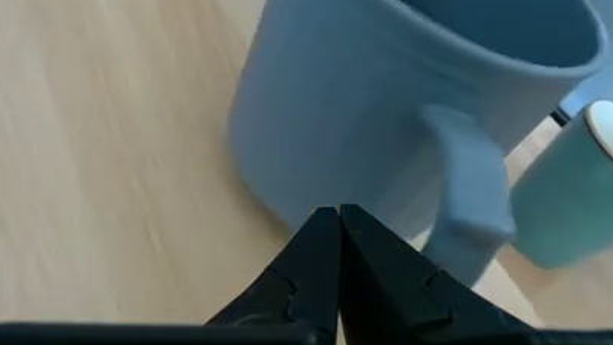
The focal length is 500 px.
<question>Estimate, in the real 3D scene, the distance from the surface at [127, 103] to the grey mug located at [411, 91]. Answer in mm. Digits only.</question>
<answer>102</answer>
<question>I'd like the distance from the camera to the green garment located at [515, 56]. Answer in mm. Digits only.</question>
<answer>not in view</answer>
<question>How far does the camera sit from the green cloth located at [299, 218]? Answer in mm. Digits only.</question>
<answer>can't see any green cloth</answer>
